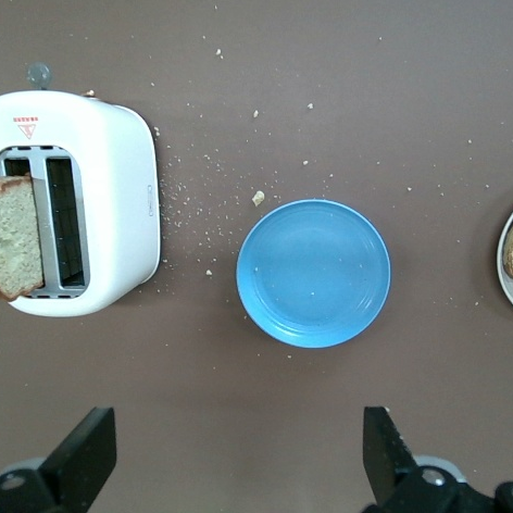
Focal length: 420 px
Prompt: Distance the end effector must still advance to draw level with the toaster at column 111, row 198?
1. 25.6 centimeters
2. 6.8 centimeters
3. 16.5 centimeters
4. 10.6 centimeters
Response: 1

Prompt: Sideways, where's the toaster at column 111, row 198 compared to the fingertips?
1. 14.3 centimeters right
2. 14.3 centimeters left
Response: 2

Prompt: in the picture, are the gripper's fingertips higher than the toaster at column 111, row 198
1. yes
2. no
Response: 2

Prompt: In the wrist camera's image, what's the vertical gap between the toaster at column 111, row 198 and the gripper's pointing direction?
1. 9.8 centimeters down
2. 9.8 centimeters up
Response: 2

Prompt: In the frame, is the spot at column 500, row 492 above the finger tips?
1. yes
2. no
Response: 2

